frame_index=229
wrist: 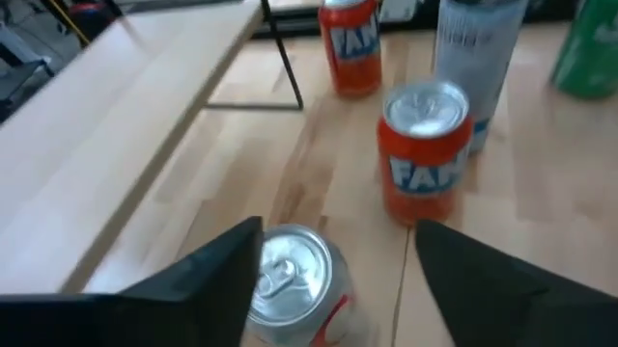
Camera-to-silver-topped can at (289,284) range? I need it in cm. 15.9 centimetres.
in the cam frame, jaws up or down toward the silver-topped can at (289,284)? Down.
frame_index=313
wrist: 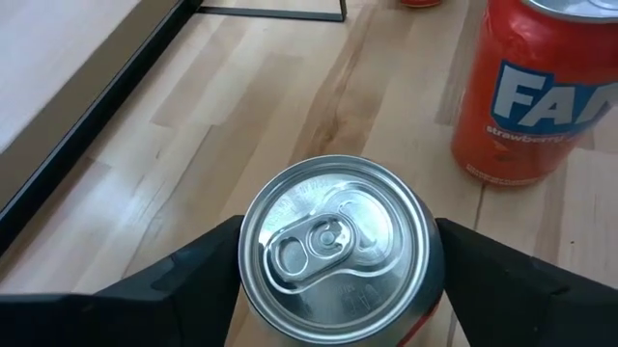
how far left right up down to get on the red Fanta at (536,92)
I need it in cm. Right 8.1 centimetres, up 4.5 centimetres.
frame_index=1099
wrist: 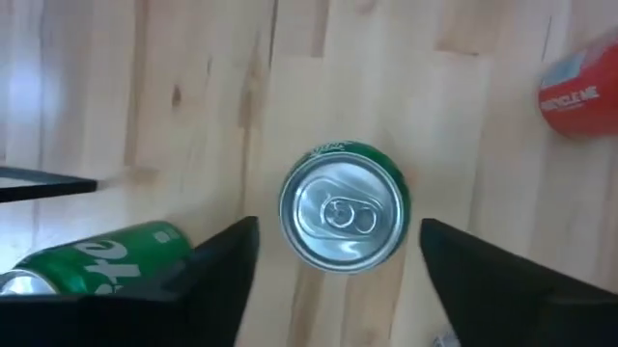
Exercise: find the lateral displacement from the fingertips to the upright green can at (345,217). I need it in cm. Right 0.4 centimetres.
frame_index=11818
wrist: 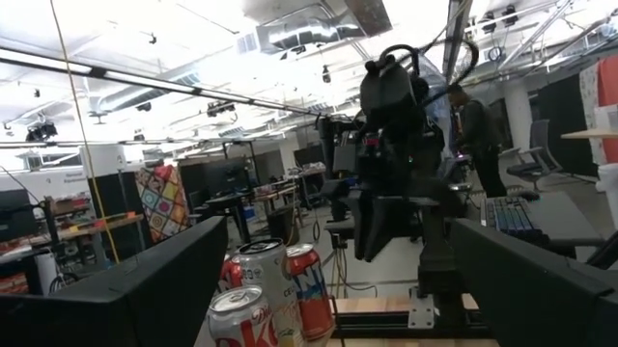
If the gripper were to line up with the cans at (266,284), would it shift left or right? Left.
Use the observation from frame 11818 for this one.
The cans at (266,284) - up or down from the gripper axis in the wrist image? Down.
